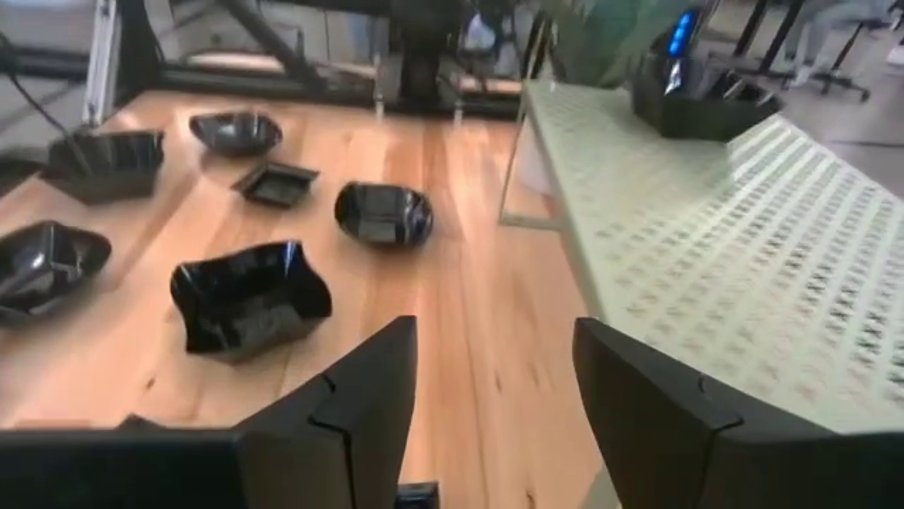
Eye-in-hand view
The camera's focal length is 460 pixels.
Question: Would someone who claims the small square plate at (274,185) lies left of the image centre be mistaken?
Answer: no

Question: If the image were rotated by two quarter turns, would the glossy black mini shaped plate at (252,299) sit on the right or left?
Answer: right

